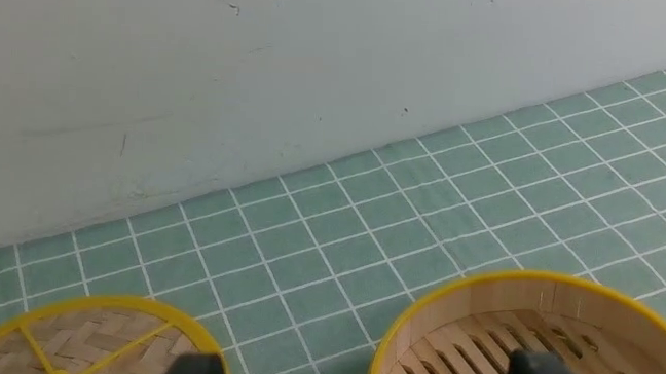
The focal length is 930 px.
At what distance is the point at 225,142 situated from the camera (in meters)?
0.828

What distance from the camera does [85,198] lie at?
2.638 ft

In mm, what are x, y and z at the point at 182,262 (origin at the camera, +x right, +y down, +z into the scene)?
(-131, 66, 808)

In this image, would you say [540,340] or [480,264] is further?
[480,264]

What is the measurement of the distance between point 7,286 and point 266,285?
0.220 meters

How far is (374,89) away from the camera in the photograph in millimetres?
861

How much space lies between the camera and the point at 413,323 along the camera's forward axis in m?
0.662

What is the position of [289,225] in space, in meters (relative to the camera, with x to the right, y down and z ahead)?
(-0.040, 0.035, 0.842)

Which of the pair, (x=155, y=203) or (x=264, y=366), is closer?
(x=264, y=366)

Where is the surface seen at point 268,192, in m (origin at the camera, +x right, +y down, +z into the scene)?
(-0.061, 0.005, 0.880)

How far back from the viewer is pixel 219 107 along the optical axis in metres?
0.800

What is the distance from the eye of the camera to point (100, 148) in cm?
77.7

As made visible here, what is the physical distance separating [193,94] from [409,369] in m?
0.294

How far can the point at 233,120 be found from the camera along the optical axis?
0.817m

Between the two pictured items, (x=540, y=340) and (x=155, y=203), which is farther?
(x=155, y=203)

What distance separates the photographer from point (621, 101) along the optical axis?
0.984 meters

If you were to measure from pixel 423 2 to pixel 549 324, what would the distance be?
12.22 inches

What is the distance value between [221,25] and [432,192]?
0.855 ft

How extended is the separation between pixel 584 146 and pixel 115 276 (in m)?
0.469

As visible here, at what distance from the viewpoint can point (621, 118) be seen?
961mm

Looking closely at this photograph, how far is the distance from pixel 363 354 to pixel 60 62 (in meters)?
0.324
